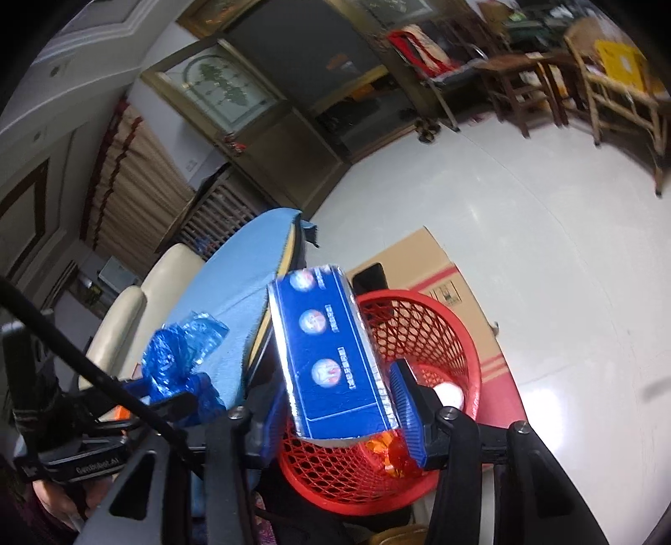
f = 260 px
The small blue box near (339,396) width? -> Around 4 centimeters.
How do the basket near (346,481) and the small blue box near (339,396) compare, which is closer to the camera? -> The small blue box.
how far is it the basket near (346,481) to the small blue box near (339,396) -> Around 21 centimeters.
